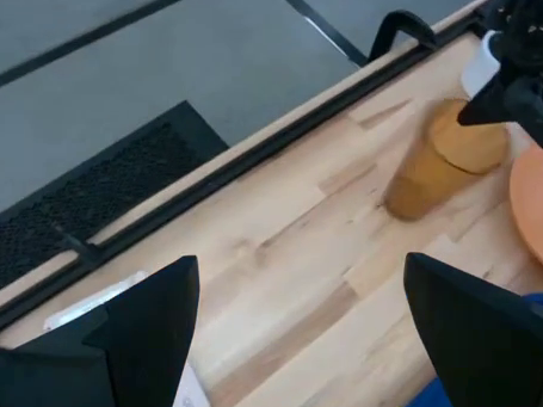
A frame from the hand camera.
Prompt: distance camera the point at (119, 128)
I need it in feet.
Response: 5.3

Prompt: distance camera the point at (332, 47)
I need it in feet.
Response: 6.1

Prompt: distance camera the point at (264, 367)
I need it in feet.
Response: 1.4

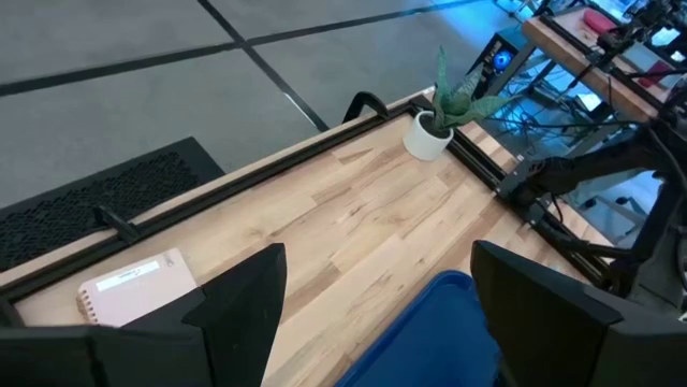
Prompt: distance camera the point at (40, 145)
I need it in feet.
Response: 4.8

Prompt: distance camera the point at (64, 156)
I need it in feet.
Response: 4.8

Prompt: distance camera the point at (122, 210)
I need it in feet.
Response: 2.7

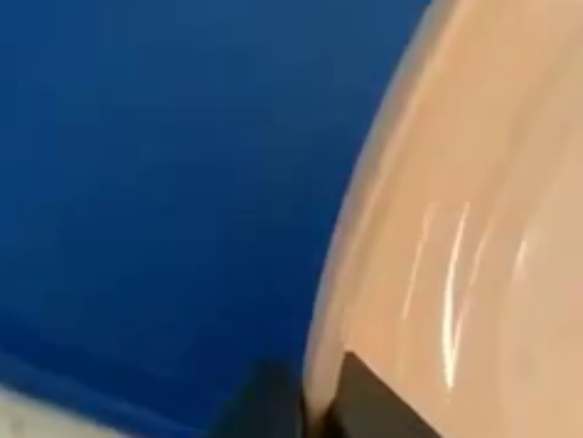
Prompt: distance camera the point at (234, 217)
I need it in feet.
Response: 1.0

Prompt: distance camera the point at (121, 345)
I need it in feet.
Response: 0.9

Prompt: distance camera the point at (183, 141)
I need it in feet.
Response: 1.0

